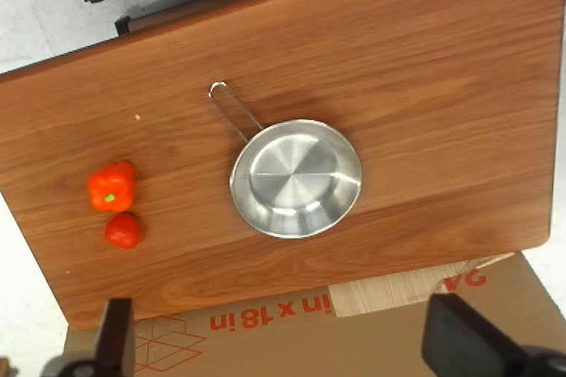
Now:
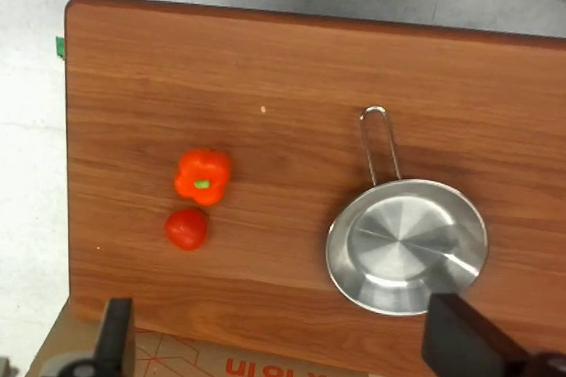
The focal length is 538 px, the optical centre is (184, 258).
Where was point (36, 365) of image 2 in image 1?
out of view
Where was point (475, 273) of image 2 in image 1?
[358, 176]
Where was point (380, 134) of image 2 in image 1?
[232, 100]
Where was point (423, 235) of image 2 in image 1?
[309, 162]
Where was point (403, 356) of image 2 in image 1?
[343, 262]
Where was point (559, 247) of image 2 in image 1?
[418, 128]
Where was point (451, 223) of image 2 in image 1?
[323, 144]
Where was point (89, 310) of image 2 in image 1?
[86, 322]
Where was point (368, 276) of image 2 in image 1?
[281, 211]
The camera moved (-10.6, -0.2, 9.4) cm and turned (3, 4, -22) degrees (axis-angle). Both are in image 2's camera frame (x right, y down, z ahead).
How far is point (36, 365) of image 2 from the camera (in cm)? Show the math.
In image 1: out of view, so can't triangulate
Depth by eye ≈ 61.7 cm
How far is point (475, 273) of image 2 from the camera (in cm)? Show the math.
In image 1: (358, 176)
Lens distortion: small
Without the rotation = (358, 176) rotated by (-3, -4, 22) degrees = (330, 268)
Shift in x = 330 - 475 = -145 px
Pixels from centre = 330 - 184 = 146 px
Depth = (focal length * move right - pixels from centre * move ahead) / shift = (538 * (-10.6) - 146 * 9.4) / (-145) = (-5702.8 - 1372.4) / (-145) = -7075.2 / (-145) = 48.8 cm
